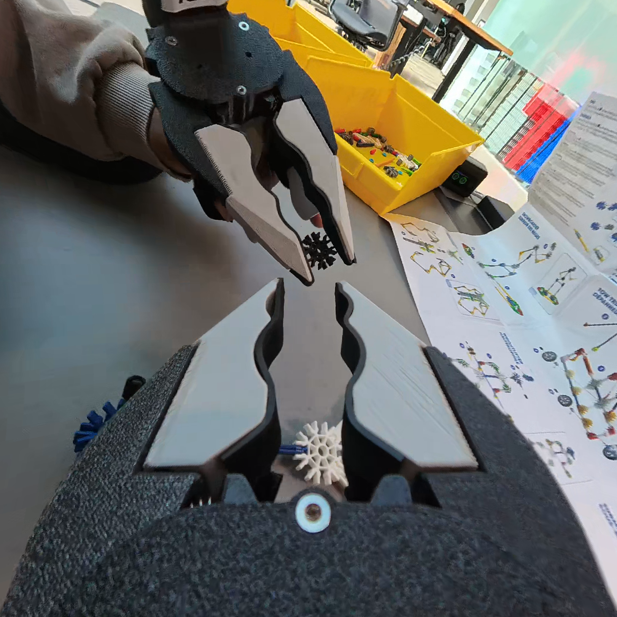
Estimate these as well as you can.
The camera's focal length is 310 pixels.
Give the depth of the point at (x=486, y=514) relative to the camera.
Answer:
Roughly 5.4 centimeters from the viewpoint.
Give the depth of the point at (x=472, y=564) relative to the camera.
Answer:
Roughly 4.4 centimeters from the viewpoint.
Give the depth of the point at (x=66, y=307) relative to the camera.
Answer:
Roughly 19.7 centimeters from the viewpoint.
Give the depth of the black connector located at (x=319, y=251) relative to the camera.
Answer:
Roughly 18.7 centimeters from the viewpoint.
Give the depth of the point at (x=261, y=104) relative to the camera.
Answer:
Roughly 18.9 centimeters from the viewpoint.
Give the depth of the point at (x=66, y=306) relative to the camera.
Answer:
Roughly 19.8 centimeters from the viewpoint.
